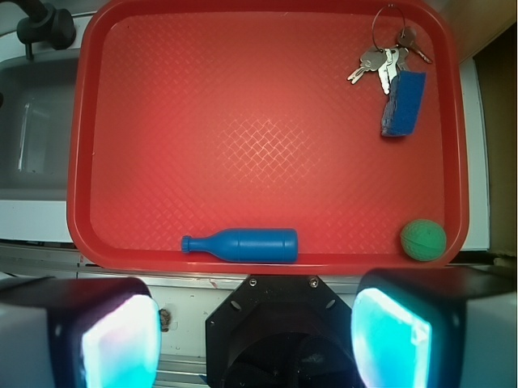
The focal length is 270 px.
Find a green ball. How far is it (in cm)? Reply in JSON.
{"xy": [424, 239], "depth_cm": 25.9}
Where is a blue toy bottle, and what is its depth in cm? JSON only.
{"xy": [241, 244], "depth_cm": 26.1}
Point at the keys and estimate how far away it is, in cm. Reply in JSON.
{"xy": [389, 58], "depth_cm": 28.4}
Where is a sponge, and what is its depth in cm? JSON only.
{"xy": [404, 103], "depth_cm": 26.4}
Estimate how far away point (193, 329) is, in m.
0.283
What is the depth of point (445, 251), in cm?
26.8
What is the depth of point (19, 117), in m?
0.321
